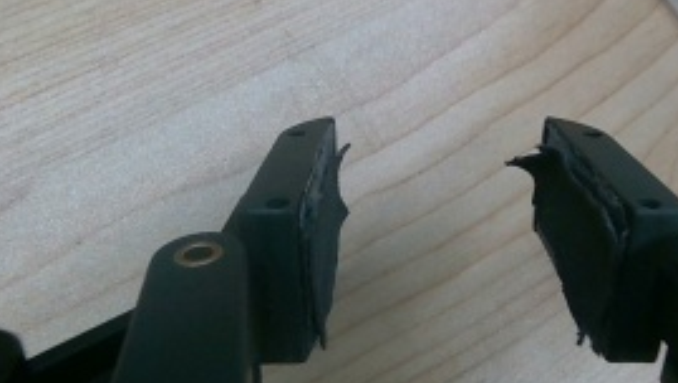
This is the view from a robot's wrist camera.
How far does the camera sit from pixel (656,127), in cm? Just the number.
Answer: 13.3
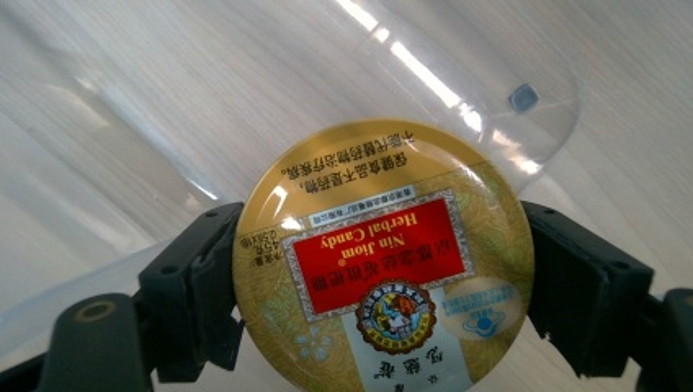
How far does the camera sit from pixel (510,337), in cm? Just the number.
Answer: 7.7
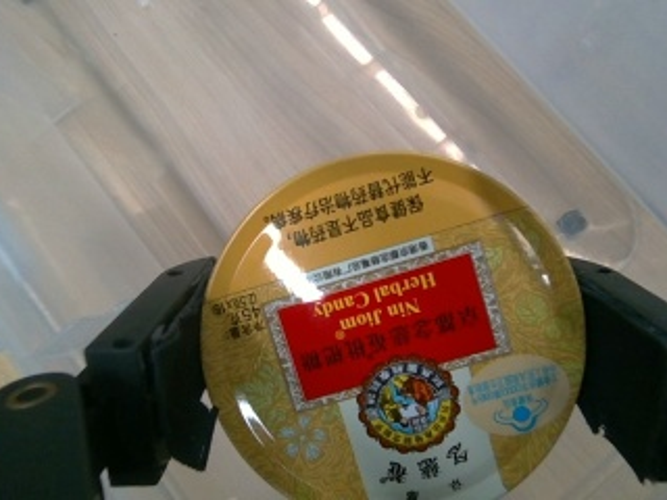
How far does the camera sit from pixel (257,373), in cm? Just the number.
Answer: 7.7
